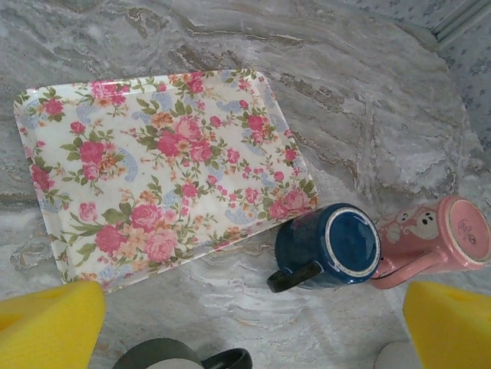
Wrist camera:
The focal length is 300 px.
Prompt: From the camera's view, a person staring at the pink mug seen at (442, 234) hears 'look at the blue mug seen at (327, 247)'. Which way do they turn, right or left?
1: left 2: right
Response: 1: left

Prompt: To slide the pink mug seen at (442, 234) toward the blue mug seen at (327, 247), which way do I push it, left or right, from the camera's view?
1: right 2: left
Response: 2: left

